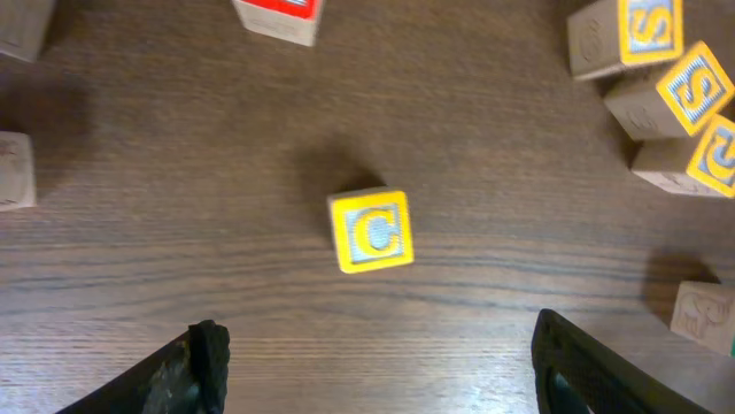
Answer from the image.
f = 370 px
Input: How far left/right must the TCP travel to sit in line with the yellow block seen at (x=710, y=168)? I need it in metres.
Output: right 0.159 metres
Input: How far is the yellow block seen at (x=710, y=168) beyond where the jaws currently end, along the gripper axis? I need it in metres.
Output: about 0.091 metres
